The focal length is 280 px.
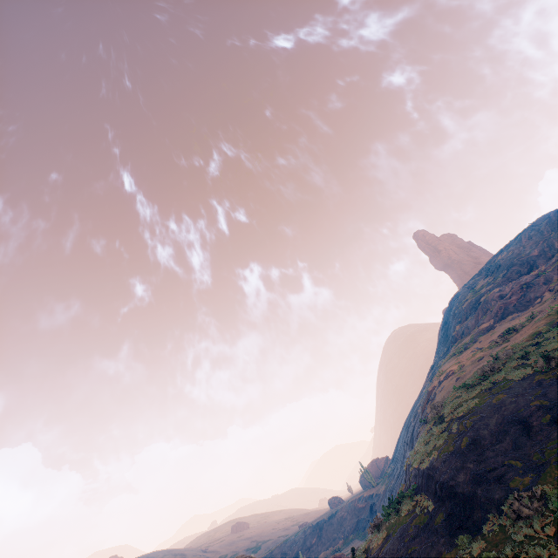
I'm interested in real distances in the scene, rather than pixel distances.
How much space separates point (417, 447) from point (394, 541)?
6242mm

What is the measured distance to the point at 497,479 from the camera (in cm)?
1065

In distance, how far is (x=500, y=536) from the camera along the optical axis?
895 cm

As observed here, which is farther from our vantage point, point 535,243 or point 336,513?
point 336,513

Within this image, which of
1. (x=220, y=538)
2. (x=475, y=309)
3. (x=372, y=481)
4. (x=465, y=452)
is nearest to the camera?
(x=465, y=452)

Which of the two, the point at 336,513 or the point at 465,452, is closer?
the point at 465,452

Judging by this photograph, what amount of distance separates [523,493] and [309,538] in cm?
5668

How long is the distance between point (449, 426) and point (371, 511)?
134 ft

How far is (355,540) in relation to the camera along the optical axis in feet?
141

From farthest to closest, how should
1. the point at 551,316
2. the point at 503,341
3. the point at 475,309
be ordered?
the point at 475,309
the point at 503,341
the point at 551,316

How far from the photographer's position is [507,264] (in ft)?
143

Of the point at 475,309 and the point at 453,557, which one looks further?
the point at 475,309

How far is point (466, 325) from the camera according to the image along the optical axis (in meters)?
40.1

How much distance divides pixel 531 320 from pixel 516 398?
16.8m

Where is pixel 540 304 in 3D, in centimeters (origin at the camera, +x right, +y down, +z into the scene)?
(2648, 260, 2820)

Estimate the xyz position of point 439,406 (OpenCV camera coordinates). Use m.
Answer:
(10.36, 8.23, 17.97)

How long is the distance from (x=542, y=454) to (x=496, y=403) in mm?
3679

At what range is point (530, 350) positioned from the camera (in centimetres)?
1720

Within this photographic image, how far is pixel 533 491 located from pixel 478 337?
89.6 ft

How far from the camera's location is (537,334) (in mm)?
19156

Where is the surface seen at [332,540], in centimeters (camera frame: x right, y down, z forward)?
(915, 4454, 4759)

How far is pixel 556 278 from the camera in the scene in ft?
101

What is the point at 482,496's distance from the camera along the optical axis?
34.5ft
